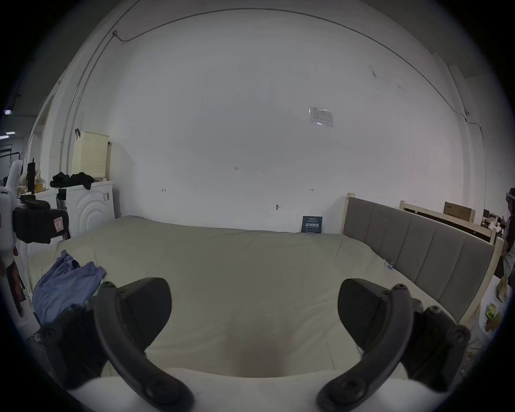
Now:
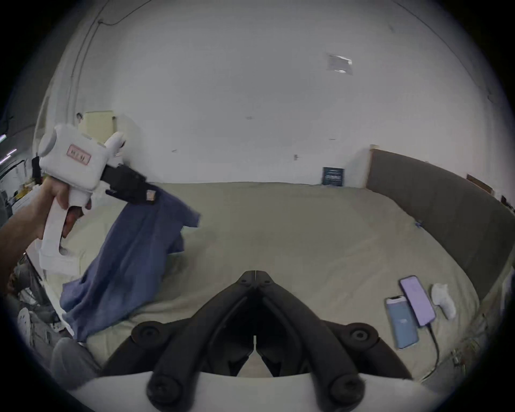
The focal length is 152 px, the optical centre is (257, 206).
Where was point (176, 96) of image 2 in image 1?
[171, 136]
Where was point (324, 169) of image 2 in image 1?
[304, 218]
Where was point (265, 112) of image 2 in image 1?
[252, 163]
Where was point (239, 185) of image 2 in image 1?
[223, 232]
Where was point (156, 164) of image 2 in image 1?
[144, 199]
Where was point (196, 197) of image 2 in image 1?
[182, 241]
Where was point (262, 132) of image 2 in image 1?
[248, 182]
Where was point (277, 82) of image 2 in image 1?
[265, 135]
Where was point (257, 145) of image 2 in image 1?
[242, 194]
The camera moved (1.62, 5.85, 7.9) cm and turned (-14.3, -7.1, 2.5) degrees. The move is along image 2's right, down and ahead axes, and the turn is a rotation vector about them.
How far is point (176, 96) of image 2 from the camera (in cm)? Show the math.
In image 1: (171, 136)
Lens distortion: too large to triangulate
Depth ≈ 91.3 cm
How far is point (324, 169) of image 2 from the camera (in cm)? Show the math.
In image 1: (304, 218)
Lens distortion: too large to triangulate
Depth ≈ 106.5 cm
